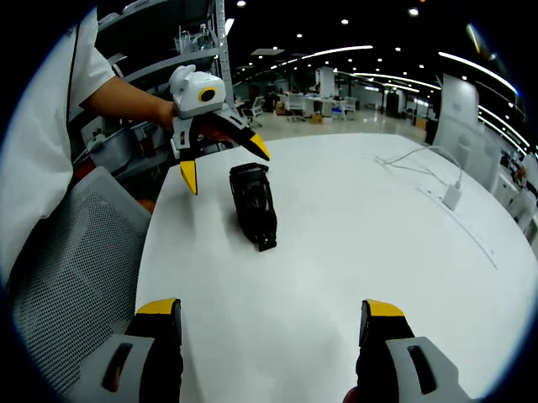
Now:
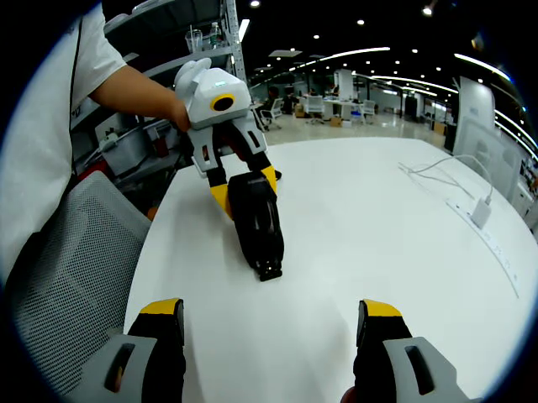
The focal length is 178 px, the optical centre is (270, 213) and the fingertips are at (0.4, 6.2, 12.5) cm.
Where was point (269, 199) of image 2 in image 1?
[265, 183]
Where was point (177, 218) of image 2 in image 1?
[177, 210]
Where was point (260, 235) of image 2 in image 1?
[259, 215]
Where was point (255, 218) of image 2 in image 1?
[256, 198]
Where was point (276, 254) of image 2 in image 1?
[270, 228]
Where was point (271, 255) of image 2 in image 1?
[266, 230]
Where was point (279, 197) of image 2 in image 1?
[270, 184]
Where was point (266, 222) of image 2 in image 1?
[263, 202]
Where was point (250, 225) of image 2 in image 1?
[250, 204]
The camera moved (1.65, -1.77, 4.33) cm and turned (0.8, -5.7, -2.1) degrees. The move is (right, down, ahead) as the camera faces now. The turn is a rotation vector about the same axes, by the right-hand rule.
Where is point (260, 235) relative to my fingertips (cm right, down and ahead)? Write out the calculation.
In image 1: (259, 215)
Lens distortion: small
Without the rotation = (259, 215) rotated by (-0.8, 5.7, 2.1) degrees = (277, 217)
Shift in y = 217 - 235 = -18 px
Pixels from centre = 217 - 213 = 4 px
Depth = (focal length * move down - pixels from centre * move ahead) / shift = (178 * (-1.77) - 4 * 4.33) / (-18) = (-315.06 - 17.32) / (-18) = -332.38 / (-18) = 18.5 cm
Right of the camera = (x - centre x) * depth / focal length = (260 - 270) * 18.5 / 178 = -1.0 cm
Down from the camera = (y - centre y) * depth / focal length = (235 - 213) * 18.5 / 178 = 2.3 cm
Offset = (right, down, depth) - fingertips = (-1.0, 2.3, 18.5) - (0.4, 6.2, 12.5) = (-1.4, -3.9, 6.0) cm
Between the fingers? no
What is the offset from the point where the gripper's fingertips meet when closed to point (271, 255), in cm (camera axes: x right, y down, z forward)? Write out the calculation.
In image 1: (266, 230)
Lens distortion: small
Without the rotation = (266, 230) rotated by (-0.8, 5.7, 2.1) degrees = (283, 233)
Shift in y = 233 - 255 = -22 px
Pixels from centre = 233 - 213 = 20 px
Depth = (focal length * move down - pixels from centre * move ahead) / shift = (178 * (-1.77) - 20 * 4.33) / (-22) = (-315.06 - 86.6) / (-22) = -401.66 / (-22) = 18.3 cm
Right of the camera = (x - centre x) * depth / focal length = (271 - 270) * 18.3 / 178 = 0.1 cm
Down from the camera = (y - centre y) * depth / focal length = (255 - 213) * 18.3 / 178 = 4.3 cm
Offset = (right, down, depth) - fingertips = (0.1, 4.3, 18.3) - (0.4, 6.2, 12.5) = (-0.3, -1.9, 5.8) cm
Between the fingers? no
